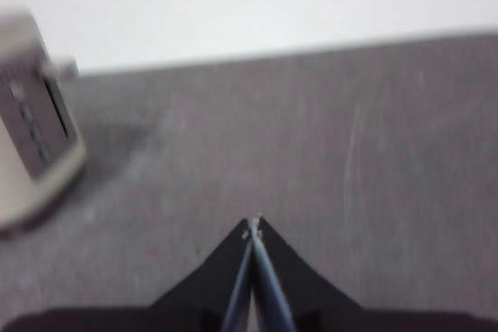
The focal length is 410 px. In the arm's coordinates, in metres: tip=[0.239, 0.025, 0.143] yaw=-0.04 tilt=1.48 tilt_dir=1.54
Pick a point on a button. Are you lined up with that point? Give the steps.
Button: at (65, 68)
Spot straight below the gripper: below the image
Offset right in the image ≈ -0.168 m
Offset up in the image ≈ 0.268 m
Image right, in the arm's axes = (cos(yaw), sin(yaw)) = (cos(-0.04), sin(-0.04)) = (0.999, -0.040)
Image up, in the arm's axes = (-sin(yaw), cos(yaw)) = (0.040, 0.999)
Move = offset right × image right + offset up × image up = -0.168 × (0.999, -0.040) + 0.268 × (0.040, 0.999) = (-0.157, 0.274) m
New position = tip + move = (0.239, 0.025) + (-0.157, 0.274) = (0.082, 0.299) m
Length of the move = √((-0.157)² + 0.274²) = 0.316 m
Lined up (within 0.02 m)? 0.316 ≥ 0.02, so no
